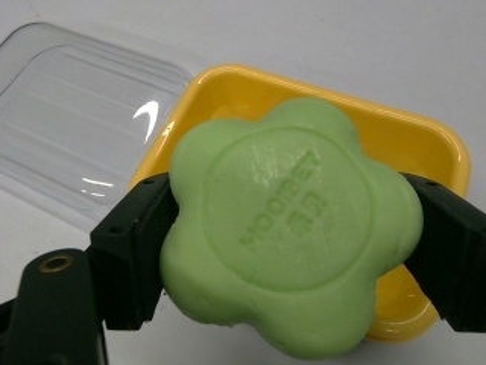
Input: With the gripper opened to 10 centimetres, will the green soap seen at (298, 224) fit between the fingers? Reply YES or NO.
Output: YES
